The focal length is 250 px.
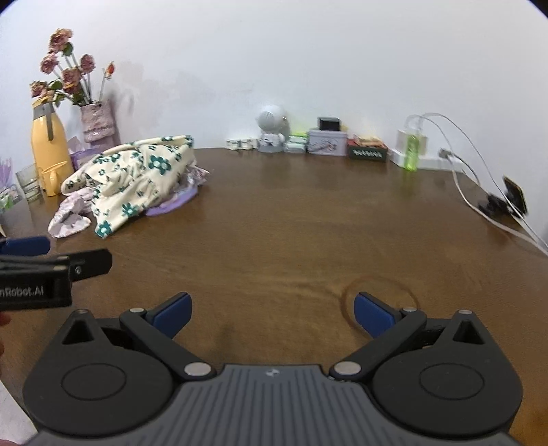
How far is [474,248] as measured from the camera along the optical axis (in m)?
0.269

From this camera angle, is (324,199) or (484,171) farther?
(484,171)

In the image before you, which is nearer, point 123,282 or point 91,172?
point 123,282

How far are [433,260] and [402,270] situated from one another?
50mm

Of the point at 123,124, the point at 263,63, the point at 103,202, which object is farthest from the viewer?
the point at 123,124

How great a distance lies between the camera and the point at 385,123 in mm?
614

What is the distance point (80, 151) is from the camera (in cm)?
67.4

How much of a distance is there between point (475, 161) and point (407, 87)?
30.1cm

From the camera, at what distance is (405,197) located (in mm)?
404

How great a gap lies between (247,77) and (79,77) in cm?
58.4

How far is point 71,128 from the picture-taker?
791mm

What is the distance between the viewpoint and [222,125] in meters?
0.722

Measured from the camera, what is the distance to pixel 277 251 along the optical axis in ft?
0.937

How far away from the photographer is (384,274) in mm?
244

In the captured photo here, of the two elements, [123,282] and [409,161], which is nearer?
[123,282]

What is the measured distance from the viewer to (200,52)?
0.612 metres

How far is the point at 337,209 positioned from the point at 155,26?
83.2 centimetres

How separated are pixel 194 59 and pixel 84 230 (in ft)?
1.966

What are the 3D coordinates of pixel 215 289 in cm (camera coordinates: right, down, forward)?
(-5.6, 5.3, 23.6)

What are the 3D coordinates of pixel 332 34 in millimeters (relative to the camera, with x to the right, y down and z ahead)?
(152, -527, 522)

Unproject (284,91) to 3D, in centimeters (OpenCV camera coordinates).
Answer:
(2.7, -39.3, 63.5)

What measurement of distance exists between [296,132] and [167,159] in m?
0.412

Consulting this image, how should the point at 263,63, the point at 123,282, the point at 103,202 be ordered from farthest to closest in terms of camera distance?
the point at 263,63, the point at 103,202, the point at 123,282
